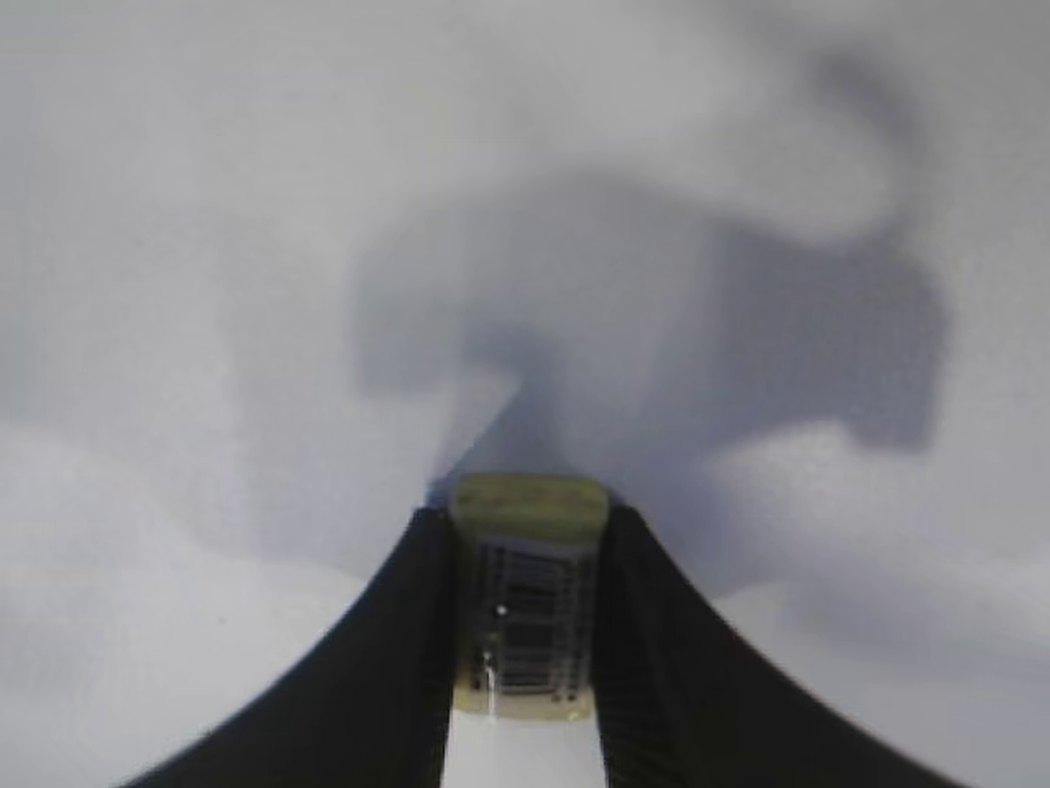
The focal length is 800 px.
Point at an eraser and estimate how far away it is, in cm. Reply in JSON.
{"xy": [525, 609], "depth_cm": 10.8}
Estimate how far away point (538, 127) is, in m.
0.098
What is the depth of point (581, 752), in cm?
13.1
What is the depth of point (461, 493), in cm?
11.0
